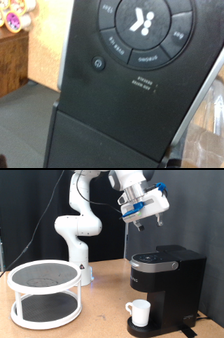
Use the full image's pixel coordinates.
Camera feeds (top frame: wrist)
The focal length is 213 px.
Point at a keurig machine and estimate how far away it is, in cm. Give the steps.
Location: (119, 84)
Edge pixels: (58, 84), (211, 84)
Size in pixels = 211 - 58 = 153 px
Real size ≈ 12.9 cm
Distance from the camera = focal length × real size / size in pixels = 213 × 12.9 / 153 = 18.0 cm
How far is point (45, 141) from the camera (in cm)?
45.5
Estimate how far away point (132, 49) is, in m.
0.16
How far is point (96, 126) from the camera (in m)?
0.20
